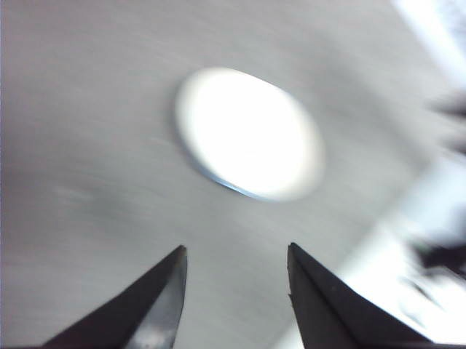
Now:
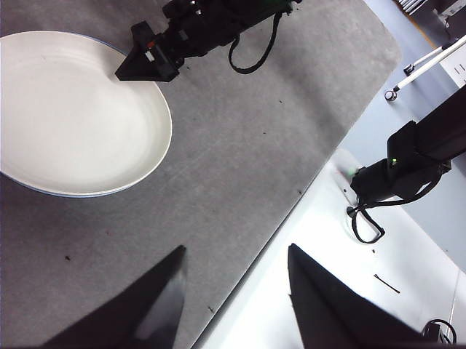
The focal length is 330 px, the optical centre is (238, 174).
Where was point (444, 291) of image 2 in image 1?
out of view
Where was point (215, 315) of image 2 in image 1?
out of view
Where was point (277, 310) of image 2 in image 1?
out of view
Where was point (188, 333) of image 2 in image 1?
out of view
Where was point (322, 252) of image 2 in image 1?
hidden
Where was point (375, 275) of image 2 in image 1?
out of view
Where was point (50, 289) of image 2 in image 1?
hidden
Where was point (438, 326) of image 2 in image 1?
out of view
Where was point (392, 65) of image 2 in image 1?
out of view
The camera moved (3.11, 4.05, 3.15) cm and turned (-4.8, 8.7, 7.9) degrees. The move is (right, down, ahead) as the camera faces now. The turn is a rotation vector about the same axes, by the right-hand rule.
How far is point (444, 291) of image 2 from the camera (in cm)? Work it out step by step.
Same point in image 1: out of view, so can't triangulate
Estimated depth ≈ 58.6 cm
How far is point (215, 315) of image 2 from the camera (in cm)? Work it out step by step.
Same point in image 1: out of view, so can't triangulate
Estimated depth ≈ 37.0 cm
